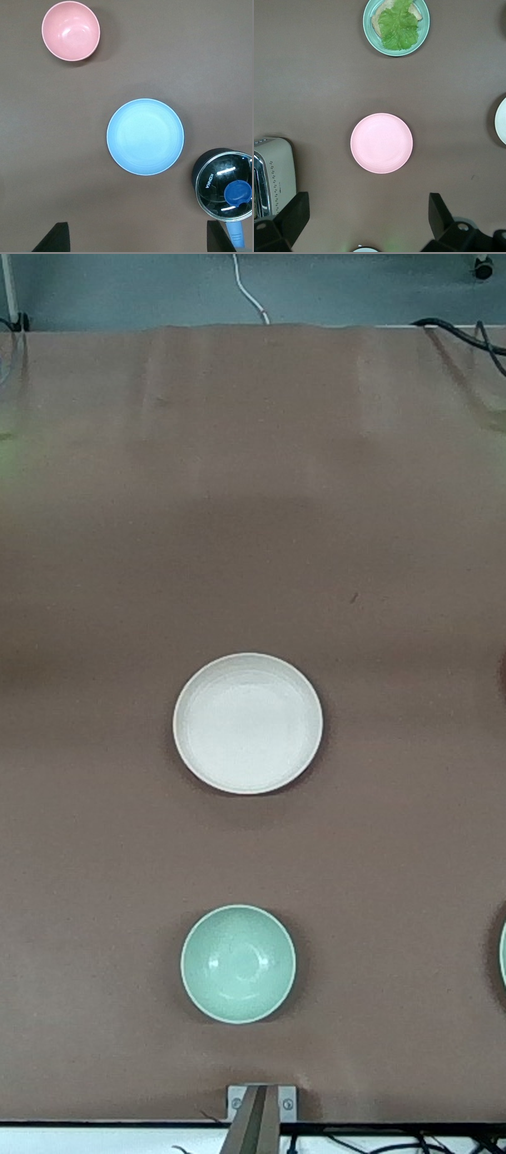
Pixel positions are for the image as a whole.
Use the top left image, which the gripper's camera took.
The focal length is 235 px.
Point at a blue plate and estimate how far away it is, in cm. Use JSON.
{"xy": [144, 136], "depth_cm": 62.6}
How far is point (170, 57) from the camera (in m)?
0.60
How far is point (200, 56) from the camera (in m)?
0.60
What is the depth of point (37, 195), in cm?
64.3
